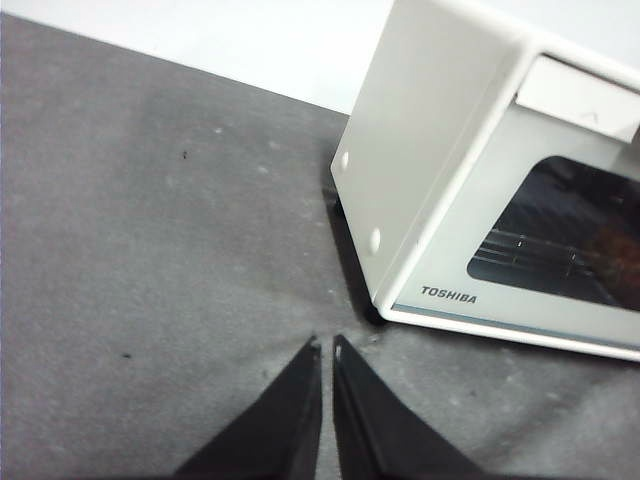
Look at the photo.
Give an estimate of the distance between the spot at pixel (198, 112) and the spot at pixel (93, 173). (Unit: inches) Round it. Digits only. 8
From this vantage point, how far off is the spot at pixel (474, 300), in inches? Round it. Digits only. 12
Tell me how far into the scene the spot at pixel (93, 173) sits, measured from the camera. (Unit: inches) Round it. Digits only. 14
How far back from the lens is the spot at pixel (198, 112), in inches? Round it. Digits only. 21
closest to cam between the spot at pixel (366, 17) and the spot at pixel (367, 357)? spot at pixel (367, 357)
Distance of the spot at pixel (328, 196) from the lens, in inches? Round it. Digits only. 19
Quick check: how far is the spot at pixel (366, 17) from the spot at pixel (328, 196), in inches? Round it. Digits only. 13
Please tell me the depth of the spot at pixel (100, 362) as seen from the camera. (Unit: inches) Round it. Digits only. 9
